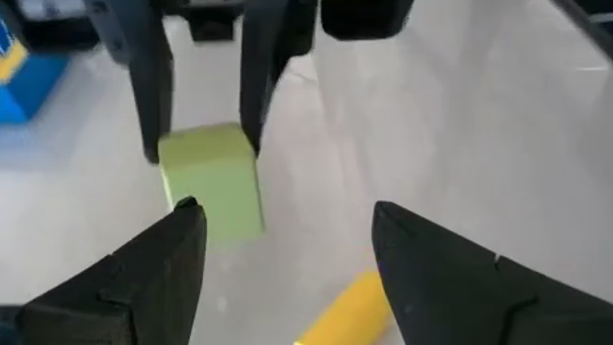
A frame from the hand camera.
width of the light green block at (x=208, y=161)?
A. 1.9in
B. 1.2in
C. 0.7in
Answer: B.
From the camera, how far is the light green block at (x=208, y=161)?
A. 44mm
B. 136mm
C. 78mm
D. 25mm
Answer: B.
